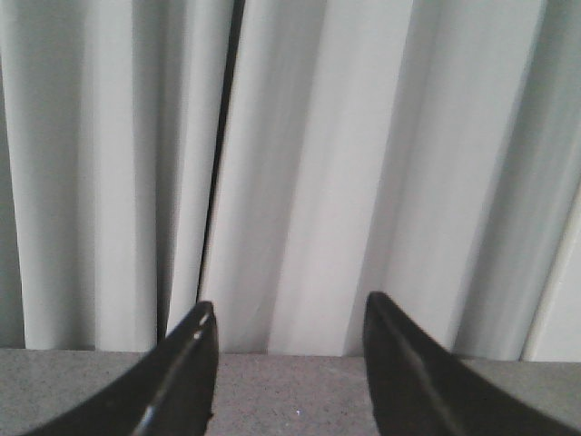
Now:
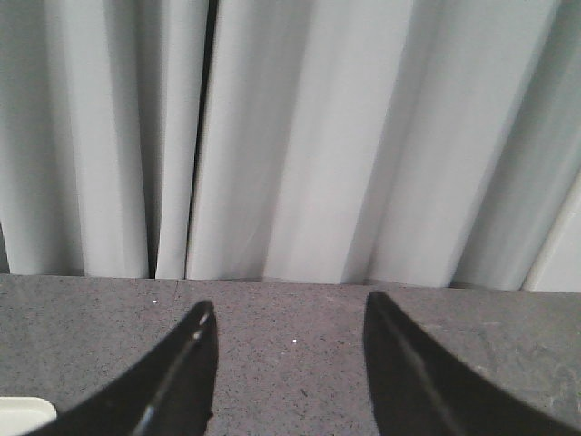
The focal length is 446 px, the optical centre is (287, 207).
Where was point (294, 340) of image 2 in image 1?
[297, 411]
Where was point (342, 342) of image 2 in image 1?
[345, 413]
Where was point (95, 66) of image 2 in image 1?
[121, 157]
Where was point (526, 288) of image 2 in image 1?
[525, 358]
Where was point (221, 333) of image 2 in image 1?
[226, 405]
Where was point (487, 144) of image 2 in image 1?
[470, 219]
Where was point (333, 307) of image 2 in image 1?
[336, 378]
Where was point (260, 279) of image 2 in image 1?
[264, 352]
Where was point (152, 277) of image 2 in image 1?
hidden
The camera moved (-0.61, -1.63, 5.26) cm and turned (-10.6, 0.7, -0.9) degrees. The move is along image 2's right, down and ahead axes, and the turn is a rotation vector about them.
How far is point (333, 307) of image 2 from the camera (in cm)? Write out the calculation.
Same point in image 1: (336, 378)
Lens distortion: small
With the camera's turn undone = (336, 378) rotated by (10.6, -0.7, 0.9) degrees = (326, 289)
Shift in y = 289 - 307 = -18 px
Pixels from centre = 289 - 207 = 82 px
Depth = (focal length · move down - pixels from centre · move ahead) / shift = (446 · (-1.63) - 82 · 5.26) / (-18) = (-726.98 - 431.32) / (-18) = -1158.3 / (-18) = 64.3 cm
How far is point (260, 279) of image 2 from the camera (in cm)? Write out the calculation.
Same point in image 1: (264, 352)
Lens distortion: small
With the camera's turn undone = (264, 352) rotated by (10.6, -0.7, 0.9) degrees = (258, 265)
Shift in y = 265 - 279 = -14 px
Pixels from centre = 265 - 207 = 58 px
Depth = (focal length · move down - pixels from centre · move ahead) / shift = (446 · (-1.63) - 58 · 5.26) / (-14) = (-726.98 - 305.08) / (-14) = -1032.06 / (-14) = 73.7 cm
